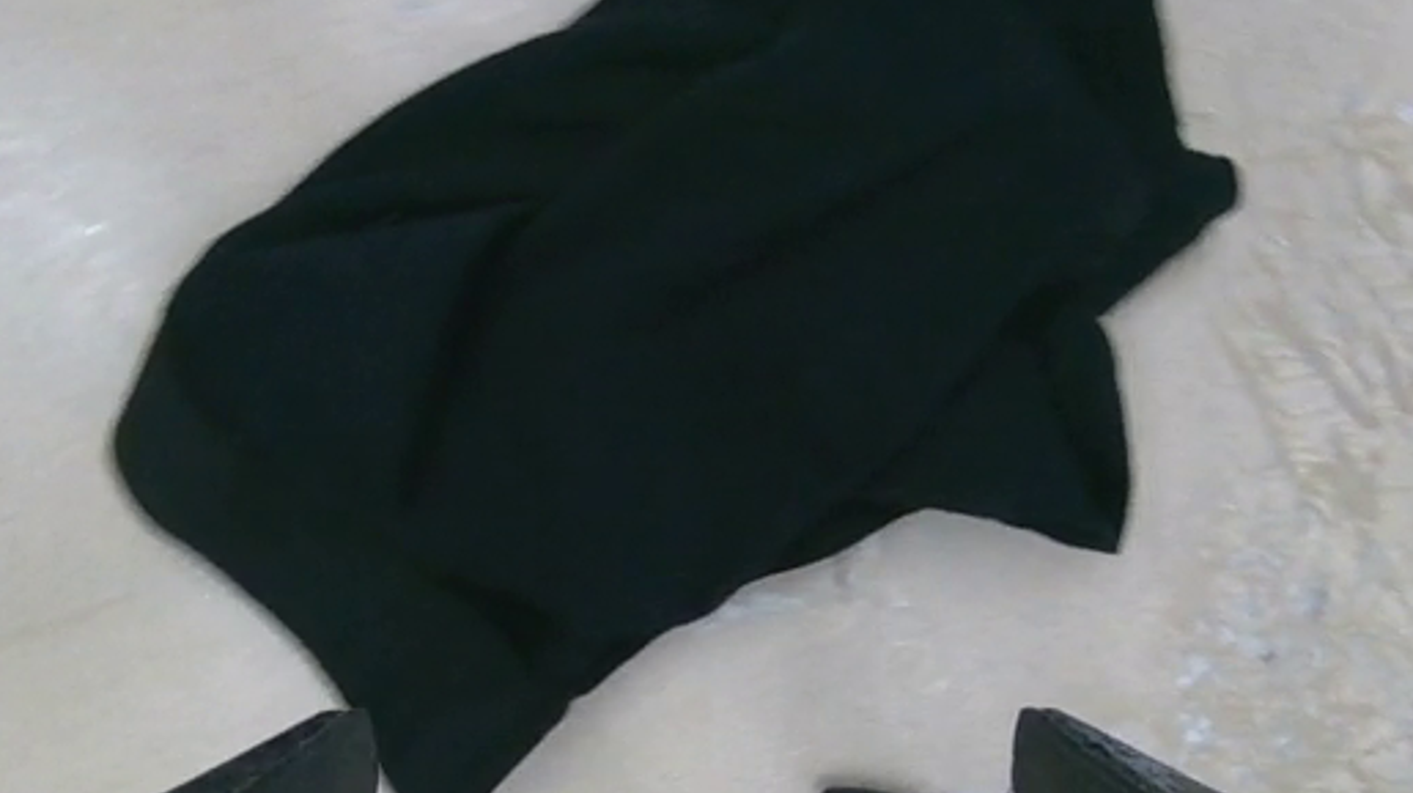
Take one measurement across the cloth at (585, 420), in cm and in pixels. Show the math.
Physical span ≈ 21.6 cm
Edge pixels: (265, 604), (1168, 88)
Span in the image = √((1168 − 265)² + (604 − 88)²) = 1040 px
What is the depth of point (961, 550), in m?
0.275
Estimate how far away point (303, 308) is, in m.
0.235
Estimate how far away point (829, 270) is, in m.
0.238
